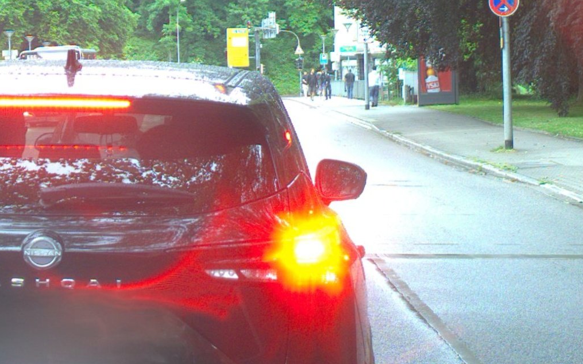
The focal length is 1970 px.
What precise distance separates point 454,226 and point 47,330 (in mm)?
16423

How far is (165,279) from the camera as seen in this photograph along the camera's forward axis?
16.9 ft

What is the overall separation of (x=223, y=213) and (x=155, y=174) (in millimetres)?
224

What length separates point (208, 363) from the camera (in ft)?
16.9

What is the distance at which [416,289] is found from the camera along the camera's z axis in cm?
1516

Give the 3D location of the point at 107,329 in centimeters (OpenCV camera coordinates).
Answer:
(-48, 38, 512)

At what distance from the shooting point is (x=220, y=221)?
533 cm

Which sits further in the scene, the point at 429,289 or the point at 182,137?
the point at 429,289

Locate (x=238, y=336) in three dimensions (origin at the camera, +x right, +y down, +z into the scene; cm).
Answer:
(-14, 40, 515)

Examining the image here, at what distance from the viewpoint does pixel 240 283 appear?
5187mm

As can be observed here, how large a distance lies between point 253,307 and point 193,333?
17 centimetres

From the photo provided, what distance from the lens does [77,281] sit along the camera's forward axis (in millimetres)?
5111

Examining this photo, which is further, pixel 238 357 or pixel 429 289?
pixel 429 289

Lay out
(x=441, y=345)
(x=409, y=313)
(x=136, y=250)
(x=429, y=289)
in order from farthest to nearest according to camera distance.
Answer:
(x=429, y=289) > (x=409, y=313) > (x=441, y=345) > (x=136, y=250)

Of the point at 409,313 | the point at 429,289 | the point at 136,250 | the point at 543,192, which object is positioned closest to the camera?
the point at 136,250

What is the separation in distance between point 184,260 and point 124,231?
0.58 feet

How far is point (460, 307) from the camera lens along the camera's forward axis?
13.8 metres

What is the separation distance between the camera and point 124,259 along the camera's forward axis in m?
5.15

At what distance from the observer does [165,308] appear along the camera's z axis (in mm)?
5160

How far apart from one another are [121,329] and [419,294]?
375 inches

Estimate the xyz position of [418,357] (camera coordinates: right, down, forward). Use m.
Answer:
(0.72, 0.99, 11.28)

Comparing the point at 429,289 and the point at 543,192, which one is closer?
the point at 429,289

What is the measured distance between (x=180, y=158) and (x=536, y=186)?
23.6 meters
